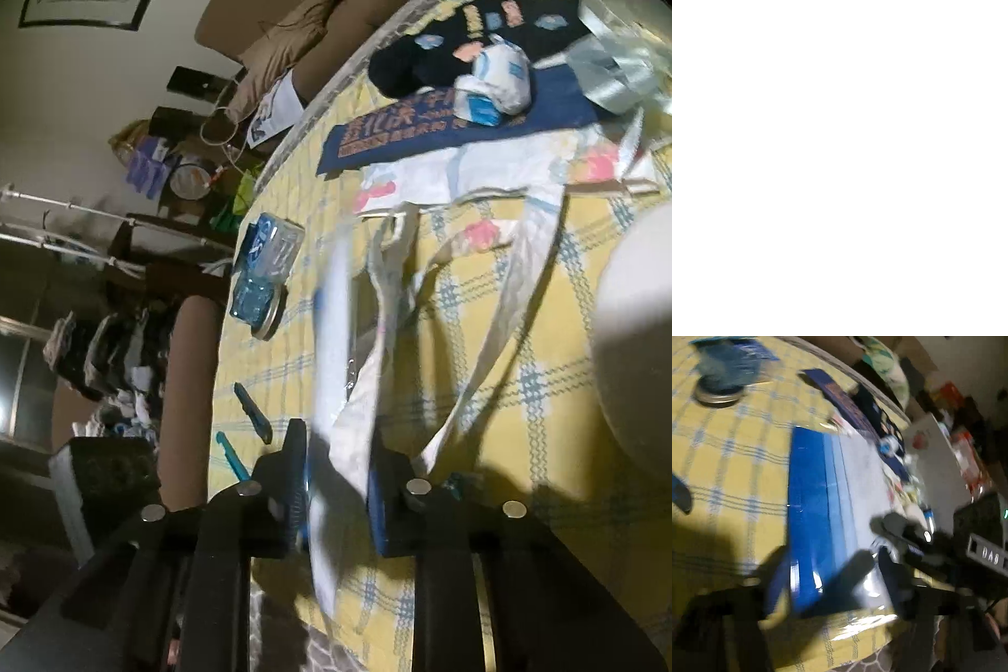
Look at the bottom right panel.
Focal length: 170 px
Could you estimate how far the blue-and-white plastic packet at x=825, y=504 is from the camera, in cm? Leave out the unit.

15.0

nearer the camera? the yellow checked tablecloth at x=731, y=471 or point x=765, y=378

yellow checked tablecloth at x=731, y=471

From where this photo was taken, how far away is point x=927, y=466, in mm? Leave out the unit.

337

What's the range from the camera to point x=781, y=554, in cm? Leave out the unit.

10.7

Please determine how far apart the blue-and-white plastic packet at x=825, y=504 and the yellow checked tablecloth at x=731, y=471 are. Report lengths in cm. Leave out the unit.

8.4

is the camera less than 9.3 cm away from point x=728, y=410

No

